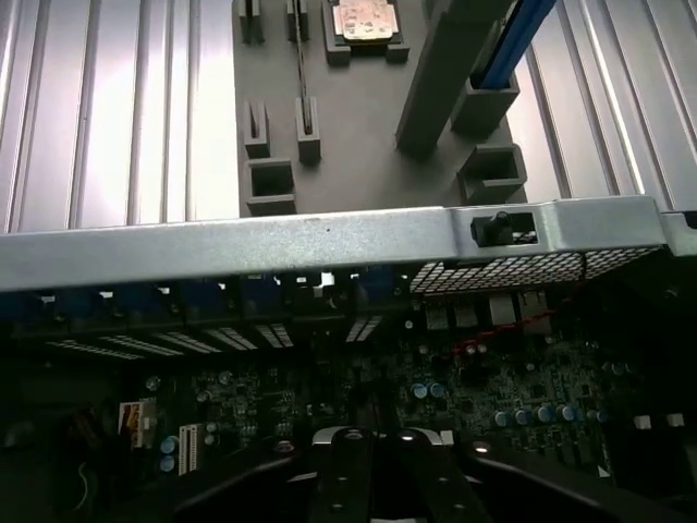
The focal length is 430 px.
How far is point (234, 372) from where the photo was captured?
25.5cm

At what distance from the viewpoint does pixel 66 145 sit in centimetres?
32.1

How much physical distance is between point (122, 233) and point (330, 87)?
0.259m

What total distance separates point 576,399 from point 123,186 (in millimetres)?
340

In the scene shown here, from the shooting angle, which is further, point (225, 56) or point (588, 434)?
point (225, 56)

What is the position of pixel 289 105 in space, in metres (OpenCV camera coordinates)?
(-0.045, -0.124, 0.328)

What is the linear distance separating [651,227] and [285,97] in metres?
0.272

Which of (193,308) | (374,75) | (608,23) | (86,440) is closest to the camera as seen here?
(193,308)

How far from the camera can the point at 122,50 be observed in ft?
1.157

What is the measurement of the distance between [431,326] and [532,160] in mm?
173

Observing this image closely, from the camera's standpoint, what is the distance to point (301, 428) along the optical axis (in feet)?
0.811

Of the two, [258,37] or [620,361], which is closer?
[620,361]

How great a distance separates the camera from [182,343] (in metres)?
0.202

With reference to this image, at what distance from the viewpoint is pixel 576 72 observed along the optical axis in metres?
0.365

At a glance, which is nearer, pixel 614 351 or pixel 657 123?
pixel 614 351

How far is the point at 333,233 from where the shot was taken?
123mm

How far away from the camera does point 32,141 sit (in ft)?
1.054

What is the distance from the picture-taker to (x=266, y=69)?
33.8 centimetres

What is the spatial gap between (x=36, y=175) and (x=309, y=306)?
0.906ft

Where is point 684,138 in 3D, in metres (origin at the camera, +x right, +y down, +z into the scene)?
(0.278, -0.106, 0.349)

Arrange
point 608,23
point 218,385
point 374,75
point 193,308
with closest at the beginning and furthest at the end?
point 193,308 < point 218,385 < point 374,75 < point 608,23

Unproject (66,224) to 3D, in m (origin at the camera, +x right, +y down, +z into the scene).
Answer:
(-0.199, -0.030, 0.300)

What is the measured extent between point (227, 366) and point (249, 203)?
10.6 cm
